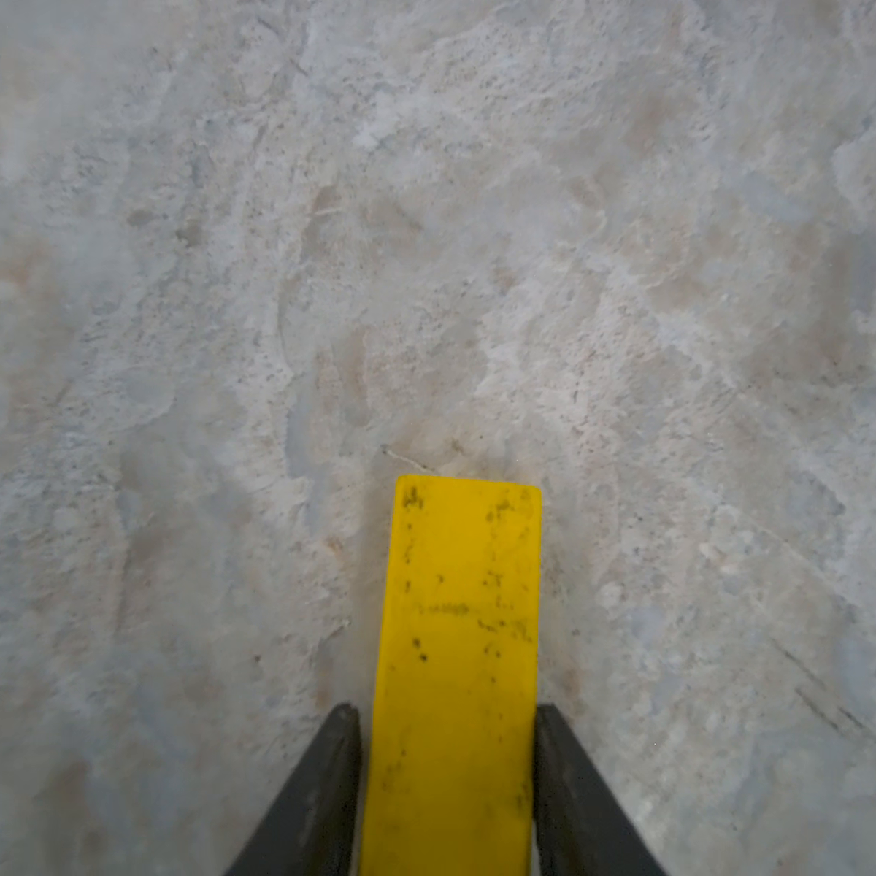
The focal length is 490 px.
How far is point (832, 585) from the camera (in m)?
0.11
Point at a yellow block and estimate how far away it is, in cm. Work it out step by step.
Location: (455, 677)
Endpoints: (376, 674), (535, 684)
Apparent span = √((535 - 376)² + (684 - 674)²) = 159 px
Real span ≈ 2.9 cm
Distance = focal length × real span / apparent span = 490 × 2.9 / 159 = 8.9 cm
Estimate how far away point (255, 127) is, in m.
0.13
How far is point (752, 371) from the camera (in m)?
0.13
